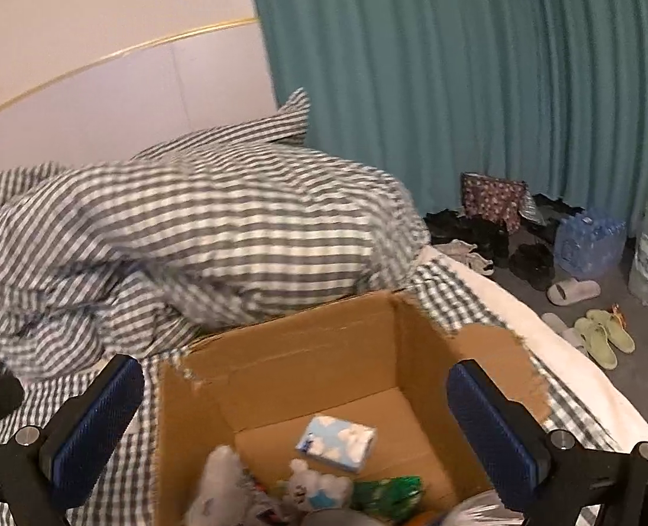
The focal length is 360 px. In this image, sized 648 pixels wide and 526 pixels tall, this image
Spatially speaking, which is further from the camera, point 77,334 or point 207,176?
point 77,334

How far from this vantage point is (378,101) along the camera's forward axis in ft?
4.891

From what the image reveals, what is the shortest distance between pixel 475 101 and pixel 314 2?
0.971 m

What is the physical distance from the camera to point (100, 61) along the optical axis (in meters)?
0.987

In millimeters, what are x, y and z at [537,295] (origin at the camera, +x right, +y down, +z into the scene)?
(912, 143, 1369)

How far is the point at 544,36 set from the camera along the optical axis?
4.942 ft

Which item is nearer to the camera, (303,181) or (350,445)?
(350,445)

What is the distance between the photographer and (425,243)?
0.560 meters

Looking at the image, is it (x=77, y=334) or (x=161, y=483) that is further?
(x=77, y=334)

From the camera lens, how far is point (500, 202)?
5.870 feet

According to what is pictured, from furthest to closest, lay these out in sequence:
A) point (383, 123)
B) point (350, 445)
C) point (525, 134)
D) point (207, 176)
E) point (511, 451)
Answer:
1. point (525, 134)
2. point (383, 123)
3. point (207, 176)
4. point (350, 445)
5. point (511, 451)

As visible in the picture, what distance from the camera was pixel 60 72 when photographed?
3.092 feet

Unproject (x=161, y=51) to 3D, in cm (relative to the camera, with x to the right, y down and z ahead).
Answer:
(-57.2, -75.9, 105.7)

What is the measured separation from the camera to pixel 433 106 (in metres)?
1.602

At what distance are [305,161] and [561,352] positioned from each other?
1.443ft

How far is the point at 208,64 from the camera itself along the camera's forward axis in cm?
113.9

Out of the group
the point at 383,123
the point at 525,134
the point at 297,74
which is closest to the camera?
the point at 297,74

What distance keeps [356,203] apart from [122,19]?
1.208 metres

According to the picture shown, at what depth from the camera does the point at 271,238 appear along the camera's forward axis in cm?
37.7

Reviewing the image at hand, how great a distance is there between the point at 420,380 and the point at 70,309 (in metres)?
0.539

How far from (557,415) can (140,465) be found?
50.1cm

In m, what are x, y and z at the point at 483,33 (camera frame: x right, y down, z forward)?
(0.836, -1.153, 1.466)

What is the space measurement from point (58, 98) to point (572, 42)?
2457 millimetres
